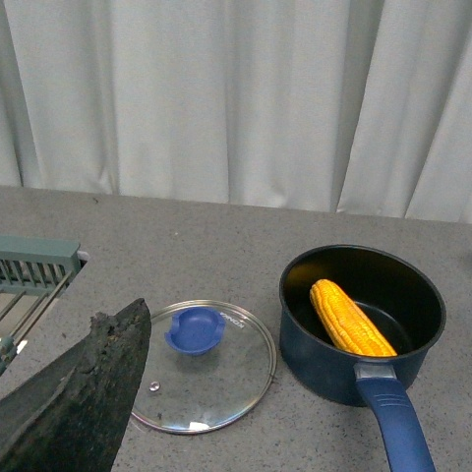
Q1. Estimate the camera's range to the pot seen at column 394, row 294. Answer in cm.
A1. 47.5

Q2. What forward distance along the approach axis separates the fingertips from the corn seen at column 355, row 334 in cm?
A2. 21.0

Q3. Is the corn seen at column 355, row 334 right of the gripper or left of it?
A3. right

Q4. How far does the pot seen at column 394, row 294 sit to either side of the jaws in cm?
A4. right 13.5

Q5. From what the wrist cam shows, up or down to be dead-on the corn seen at column 355, row 334?
A5. down

